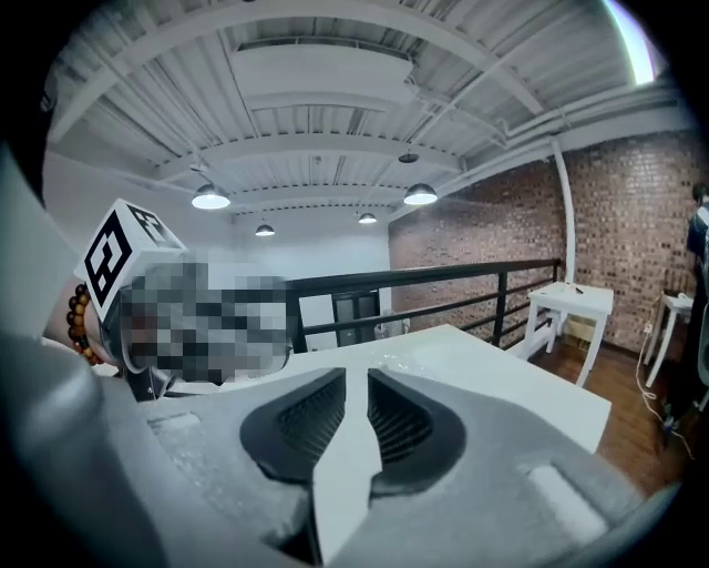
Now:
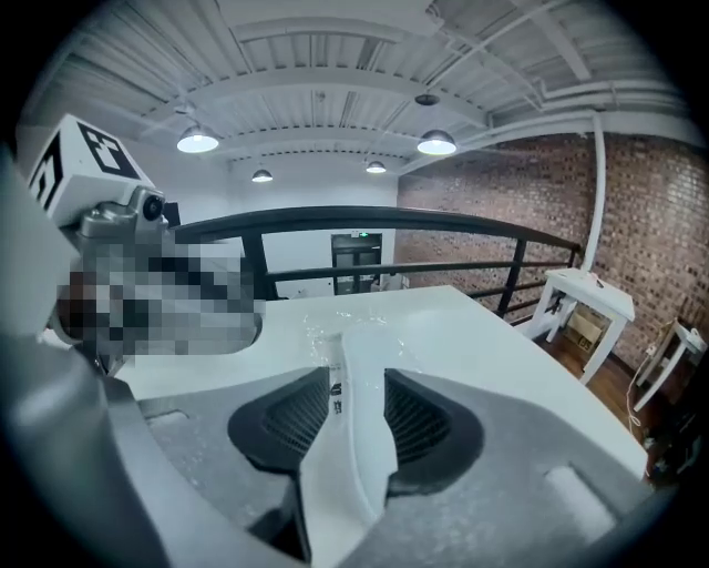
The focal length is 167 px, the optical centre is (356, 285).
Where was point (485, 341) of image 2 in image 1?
[469, 359]
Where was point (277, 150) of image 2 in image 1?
[277, 206]
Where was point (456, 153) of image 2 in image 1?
[438, 199]
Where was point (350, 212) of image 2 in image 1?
[364, 278]
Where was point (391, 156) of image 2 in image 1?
[379, 206]
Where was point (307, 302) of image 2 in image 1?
[344, 348]
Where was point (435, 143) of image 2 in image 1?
[419, 196]
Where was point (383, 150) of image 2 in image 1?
[372, 201]
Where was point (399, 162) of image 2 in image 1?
[387, 211]
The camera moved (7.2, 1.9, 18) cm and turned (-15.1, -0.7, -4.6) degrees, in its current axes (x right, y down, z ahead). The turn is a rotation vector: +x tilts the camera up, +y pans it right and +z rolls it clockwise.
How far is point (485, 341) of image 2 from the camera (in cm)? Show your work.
In image 1: (469, 359)
Lens distortion: too large to triangulate
Depth ~ 25.5 cm
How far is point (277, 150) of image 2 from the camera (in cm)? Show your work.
In image 1: (277, 206)
Lens distortion: too large to triangulate
Depth ~ 380.1 cm
